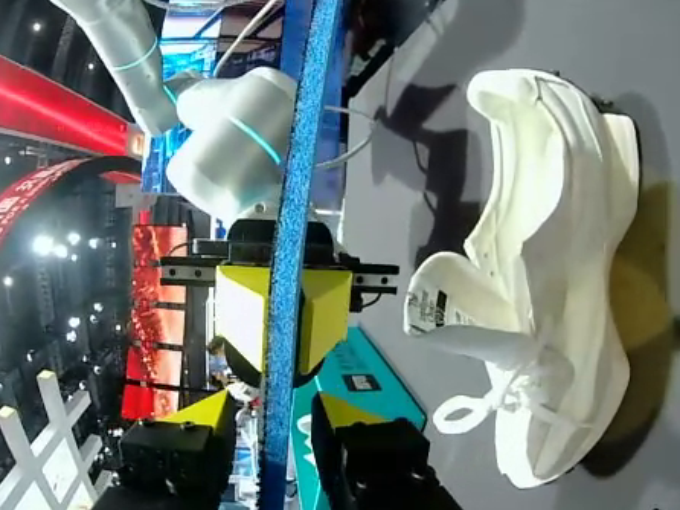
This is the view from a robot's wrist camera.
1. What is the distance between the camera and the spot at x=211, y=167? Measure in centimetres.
The camera sees the spot at x=211, y=167 at a depth of 29.9 centimetres.
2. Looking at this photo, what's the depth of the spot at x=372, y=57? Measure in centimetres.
The spot at x=372, y=57 lies at roughly 270.7 centimetres from the camera.
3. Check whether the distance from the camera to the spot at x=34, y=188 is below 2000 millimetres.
nope
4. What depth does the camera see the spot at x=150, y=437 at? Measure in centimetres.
In camera coordinates, the spot at x=150, y=437 has a depth of 5.9 centimetres.
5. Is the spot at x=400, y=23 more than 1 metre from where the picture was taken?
yep
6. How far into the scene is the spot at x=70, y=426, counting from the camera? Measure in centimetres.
The distance from the camera to the spot at x=70, y=426 is 342.6 centimetres.
